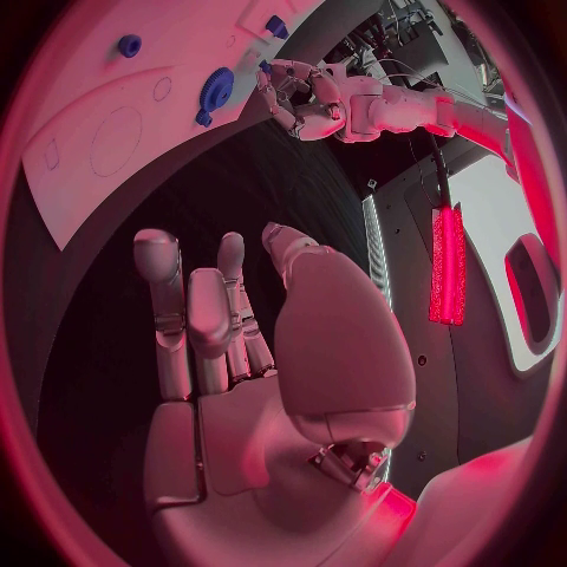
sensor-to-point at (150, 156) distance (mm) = 147
